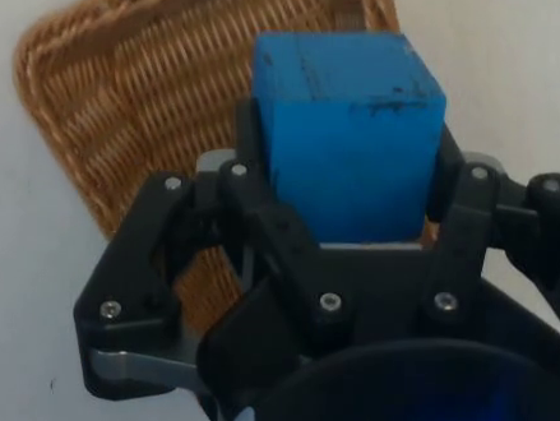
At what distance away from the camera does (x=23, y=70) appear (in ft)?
1.275

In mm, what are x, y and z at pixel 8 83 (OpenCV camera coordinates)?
(-160, -74, 455)

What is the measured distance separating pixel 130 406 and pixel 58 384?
2.27 inches

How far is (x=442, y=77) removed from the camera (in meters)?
0.461

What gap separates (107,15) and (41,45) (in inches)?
1.48

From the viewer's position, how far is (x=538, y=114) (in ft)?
1.557

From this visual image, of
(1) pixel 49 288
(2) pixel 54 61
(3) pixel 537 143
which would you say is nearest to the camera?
(2) pixel 54 61

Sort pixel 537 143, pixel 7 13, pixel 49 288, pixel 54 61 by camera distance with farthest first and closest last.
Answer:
pixel 49 288
pixel 537 143
pixel 7 13
pixel 54 61

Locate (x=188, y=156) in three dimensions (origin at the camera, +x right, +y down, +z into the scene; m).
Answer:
(-0.055, -0.033, 0.465)

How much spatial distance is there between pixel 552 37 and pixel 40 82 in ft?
0.927

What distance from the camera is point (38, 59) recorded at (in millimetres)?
387

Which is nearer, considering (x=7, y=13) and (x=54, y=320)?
(x=7, y=13)

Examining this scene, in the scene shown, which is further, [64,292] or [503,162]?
[64,292]

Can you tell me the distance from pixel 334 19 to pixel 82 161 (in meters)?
0.157

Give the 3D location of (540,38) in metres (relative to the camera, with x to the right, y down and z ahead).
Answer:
(0.146, -0.096, 0.452)

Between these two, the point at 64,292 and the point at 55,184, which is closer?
the point at 55,184

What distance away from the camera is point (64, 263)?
1.707 ft

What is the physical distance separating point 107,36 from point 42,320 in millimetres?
235

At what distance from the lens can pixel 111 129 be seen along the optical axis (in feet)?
1.444

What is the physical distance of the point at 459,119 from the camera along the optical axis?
47.4cm

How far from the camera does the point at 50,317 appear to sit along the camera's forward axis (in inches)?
21.39

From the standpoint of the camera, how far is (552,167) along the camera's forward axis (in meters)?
0.493

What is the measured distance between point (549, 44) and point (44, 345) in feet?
1.279
